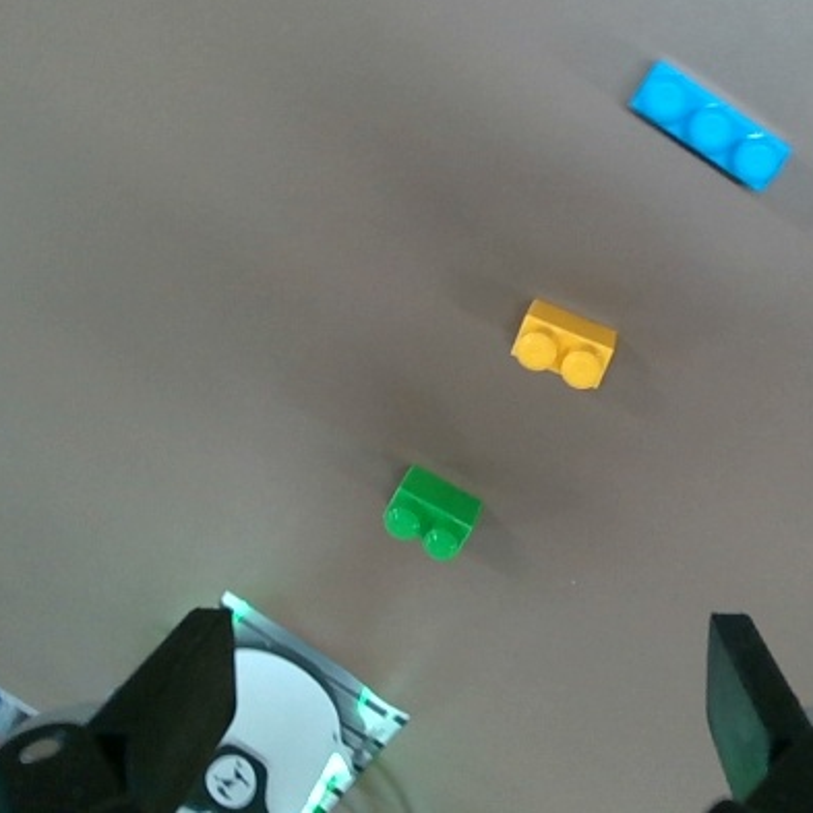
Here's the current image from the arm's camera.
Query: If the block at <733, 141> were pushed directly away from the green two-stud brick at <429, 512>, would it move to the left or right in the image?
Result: right
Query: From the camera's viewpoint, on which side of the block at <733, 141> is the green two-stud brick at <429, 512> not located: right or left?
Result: right
